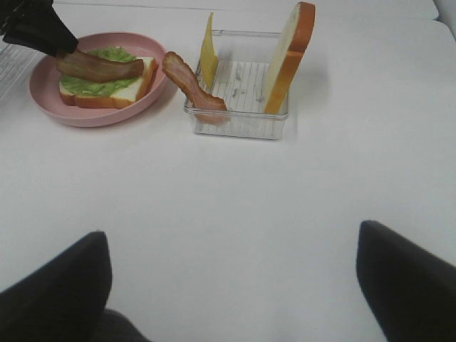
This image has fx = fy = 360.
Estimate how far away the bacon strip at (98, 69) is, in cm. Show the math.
Real span: about 3.3 cm
Edge pixels: (97, 81), (100, 58)
Span in the image = sqrt((100 - 97)^2 + (81 - 58)^2) = 23 px
Depth = focal length * real span / span in the image = 360 * 3.3 / 23 = 51.7 cm
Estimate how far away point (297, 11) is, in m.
0.415
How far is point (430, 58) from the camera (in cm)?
57.5
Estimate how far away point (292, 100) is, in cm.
52.1
